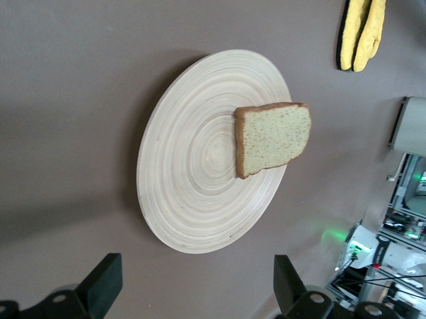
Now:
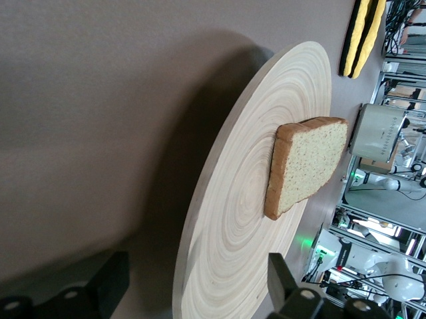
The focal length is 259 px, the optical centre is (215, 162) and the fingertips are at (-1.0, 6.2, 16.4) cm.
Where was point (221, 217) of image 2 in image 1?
[185, 163]
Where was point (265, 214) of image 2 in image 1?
[237, 175]
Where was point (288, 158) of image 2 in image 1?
[244, 131]
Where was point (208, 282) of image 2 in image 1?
[177, 204]
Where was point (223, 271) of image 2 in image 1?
[194, 205]
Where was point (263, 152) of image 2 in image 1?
[224, 126]
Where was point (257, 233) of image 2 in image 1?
[232, 189]
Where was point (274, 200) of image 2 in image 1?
[240, 163]
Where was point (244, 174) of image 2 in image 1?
[205, 138]
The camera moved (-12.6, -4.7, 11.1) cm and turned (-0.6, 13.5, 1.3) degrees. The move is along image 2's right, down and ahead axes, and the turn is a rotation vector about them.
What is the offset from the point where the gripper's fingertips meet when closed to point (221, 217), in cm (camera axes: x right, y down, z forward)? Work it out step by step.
In image 1: (185, 163)
Lens distortion: small
Without the rotation = (185, 163) rotated by (0.6, -13.5, -1.3) degrees = (120, 162)
Shift in x = 120 - 221 = -101 px
Pixels from centre = 120 - 215 = -95 px
Depth = (focal length · move right - pixels from centre · move ahead) / shift = (259 · (-12.6) - (-95) · 11.1) / (-101) = (-3263.4 - (-1054.5)) / (-101) = -2208.9 / (-101) = 21.9 cm
Right of the camera = (x - centre x) · depth / focal length = (221 - 215) · 21.9 / 259 = 0.5 cm
Down from the camera = (y - centre y) · depth / focal length = (217 - 162) · 21.9 / 259 = 4.7 cm
Offset = (right, down, depth) - fingertips = (0.5, 4.7, 21.9) - (-1.0, 6.2, 16.4) = (1.5, -1.5, 5.5) cm
Between the fingers? no
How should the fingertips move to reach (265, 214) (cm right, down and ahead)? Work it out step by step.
In image 1: (237, 175)
Lens distortion: small
Without the rotation = (237, 175) rotated by (0.6, -13.5, -1.3) degrees = (176, 173)
Shift in x = 176 - 265 = -89 px
Pixels from centre = 176 - 215 = -39 px
Depth = (focal length · move right - pixels from centre · move ahead) / shift = (259 · (-12.6) - (-39) · 11.1) / (-89) = (-3263.4 - (-432.9)) / (-89) = -2830.5 / (-89) = 31.8 cm
Right of the camera = (x - centre x) · depth / focal length = (265 - 215) · 31.8 / 259 = 6.1 cm
Down from the camera = (y - centre y) · depth / focal length = (214 - 162) · 31.8 / 259 = 6.4 cm
Offset = (right, down, depth) - fingertips = (6.1, 6.4, 31.8) - (-1.0, 6.2, 16.4) = (7.1, 0.2, 15.4) cm
Between the fingers? no
